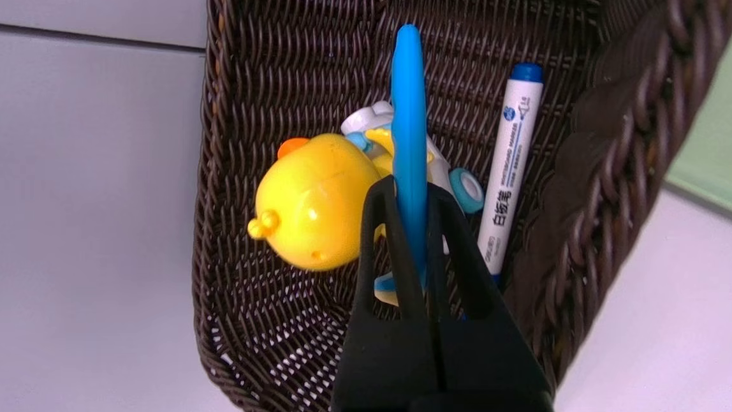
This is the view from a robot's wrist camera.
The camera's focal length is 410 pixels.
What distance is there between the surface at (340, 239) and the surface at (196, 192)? I'd say 11.1 centimetres.
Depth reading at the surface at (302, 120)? Estimated at 24.7 centimetres.
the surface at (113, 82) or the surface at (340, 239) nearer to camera The surface at (340, 239) is closest.
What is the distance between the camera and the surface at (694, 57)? Looks like 10.0 centimetres.
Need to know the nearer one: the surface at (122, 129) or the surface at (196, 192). The surface at (122, 129) is closer to the camera.
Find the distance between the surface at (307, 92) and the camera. 24.1 centimetres, roughly.
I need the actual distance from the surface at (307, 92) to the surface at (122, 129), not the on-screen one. Straight line: 9.6 centimetres.
